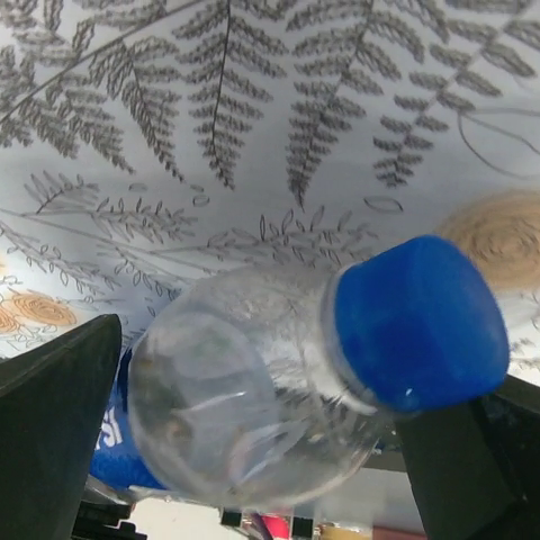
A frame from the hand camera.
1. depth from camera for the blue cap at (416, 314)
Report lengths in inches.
3.0 in.
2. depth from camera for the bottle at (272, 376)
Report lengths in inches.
3.7 in.
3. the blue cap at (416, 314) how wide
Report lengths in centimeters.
3.1 cm.
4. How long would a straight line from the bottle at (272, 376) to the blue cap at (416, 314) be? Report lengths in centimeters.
3.3 cm.
